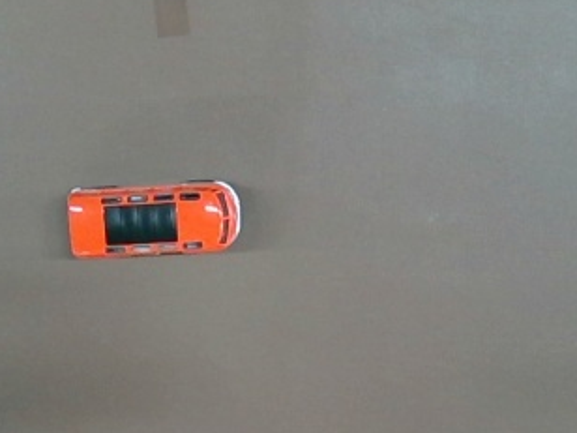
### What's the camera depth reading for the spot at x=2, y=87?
0.536 meters

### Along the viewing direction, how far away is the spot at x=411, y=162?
0.562 meters

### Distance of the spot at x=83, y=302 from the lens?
0.557 meters

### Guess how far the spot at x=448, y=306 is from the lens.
0.576 meters

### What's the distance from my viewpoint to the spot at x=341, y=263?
0.567 meters

